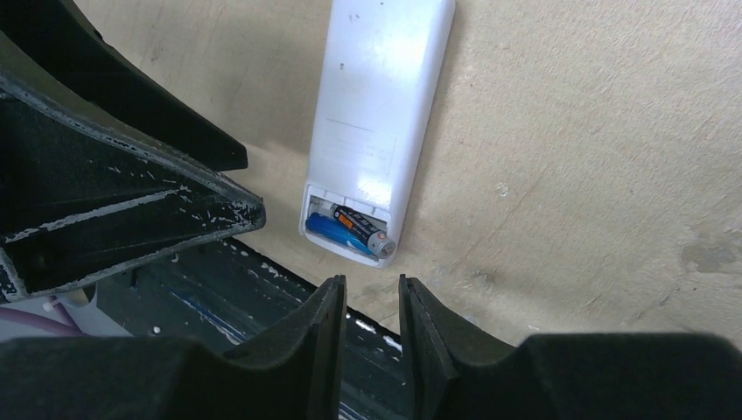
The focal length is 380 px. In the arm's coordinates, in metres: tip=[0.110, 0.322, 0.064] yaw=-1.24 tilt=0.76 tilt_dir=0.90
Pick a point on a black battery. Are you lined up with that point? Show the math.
Black battery: pixel (359, 229)
Where the gripper would land, going straight down: (421, 248)
Gap right in the image ≈ -0.025 m
Gap up in the image ≈ 0.012 m
Image right, in the arm's axes = (cos(yaw), sin(yaw)) = (cos(-1.24), sin(-1.24)) = (0.325, -0.946)
Image up, in the arm's axes = (-sin(yaw), cos(yaw)) = (0.946, 0.325)
Move = gap right * image right + gap up * image up = -0.025 * (0.325, -0.946) + 0.012 * (0.946, 0.325) = (0.003, 0.028) m
Goal = tip + move = (0.110, 0.322) + (0.003, 0.028) = (0.113, 0.350) m
Length of the move = sqrt(0.003^2 + 0.028^2) = 0.028 m
Lined up (within 0.02 m)? 0.028 >= 0.02, so no
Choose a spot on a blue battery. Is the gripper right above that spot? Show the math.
Blue battery: pixel (331, 229)
Where the gripper would land, going straight down: (421, 248)
Gap right in the image ≈ -0.045 m
Gap up in the image ≈ 0.008 m
Image right, in the arm's axes = (cos(yaw), sin(yaw)) = (cos(-1.24), sin(-1.24)) = (0.325, -0.946)
Image up, in the arm's axes = (-sin(yaw), cos(yaw)) = (0.946, 0.325)
Move = gap right * image right + gap up * image up = -0.045 * (0.325, -0.946) + 0.008 * (0.946, 0.325) = (-0.007, 0.045) m
Goal = tip + move = (0.110, 0.322) + (-0.007, 0.045) = (0.103, 0.367) m
Length of the move = sqrt((-0.007)^2 + 0.045^2) = 0.046 m
Lined up (within 0.02 m)? 0.046 >= 0.02, so no
